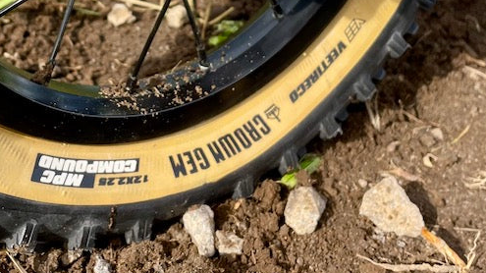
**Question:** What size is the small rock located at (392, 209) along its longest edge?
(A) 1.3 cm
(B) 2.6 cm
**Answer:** B

